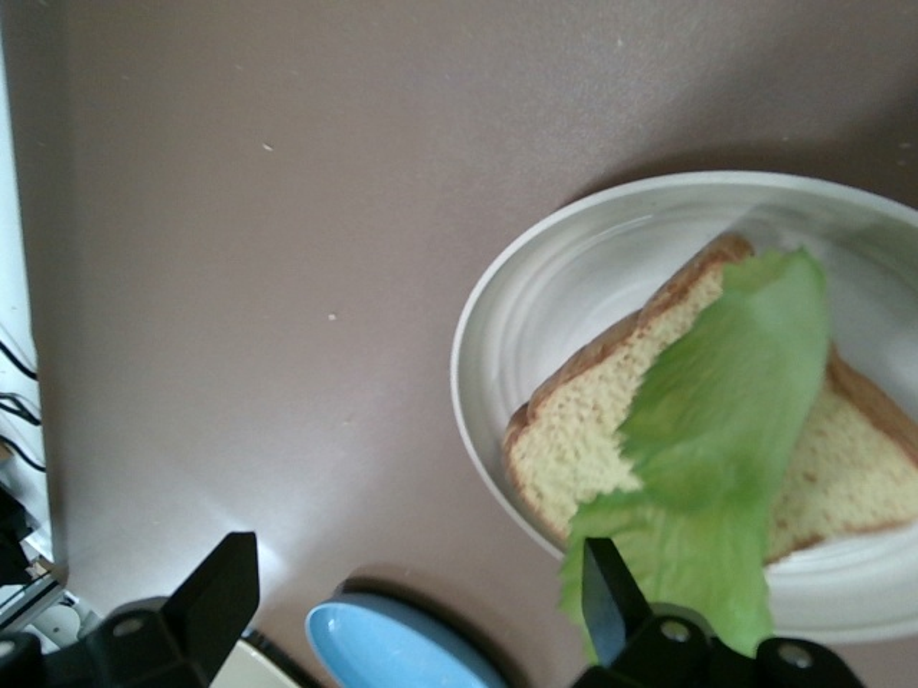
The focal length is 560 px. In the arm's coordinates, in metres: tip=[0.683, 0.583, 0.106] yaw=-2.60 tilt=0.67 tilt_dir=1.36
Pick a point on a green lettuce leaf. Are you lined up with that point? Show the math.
Green lettuce leaf: at (732, 386)
Where the gripper would land if lowered vertically: (533, 390)
Error right in the image ≈ 0.067 m
Error up in the image ≈ 0.047 m
Image right, in the arm's axes = (cos(yaw), sin(yaw)) = (cos(-2.60), sin(-2.60)) = (-0.857, -0.516)
Image up, in the arm's axes = (-sin(yaw), cos(yaw)) = (0.516, -0.857)
Move = error right × image right + error up × image up = 0.067 × (-0.857, -0.516) + 0.047 × (0.516, -0.857) = (-0.033, -0.075) m
New position = tip + move = (0.683, 0.583) + (-0.033, -0.075) = (0.650, 0.508) m
Length of the move = √((-0.033)² + (-0.075)²) = 0.082 m
Lined up (within 0.02 m)? 0.082 ≥ 0.02, so no
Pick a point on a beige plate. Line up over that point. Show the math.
Beige plate: at (532, 316)
Where the gripper would land if lowered vertically: (533, 390)
Error right in the image ≈ -0.006 m
Error up in the image ≈ 0.029 m
Image right, in the arm's axes = (cos(yaw), sin(yaw)) = (cos(-2.60), sin(-2.60)) = (-0.857, -0.516)
Image up, in the arm's axes = (-sin(yaw), cos(yaw)) = (0.516, -0.857)
Move = error right × image right + error up × image up = -0.006 × (-0.857, -0.516) + 0.029 × (0.516, -0.857) = (0.020, -0.022) m
New position = tip + move = (0.683, 0.583) + (0.020, -0.022) = (0.703, 0.561) m
Length of the move = √(0.020² + (-0.022)²) = 0.030 m
Lined up to begin with (within 0.02 m)? 0.030 ≥ 0.02, so no
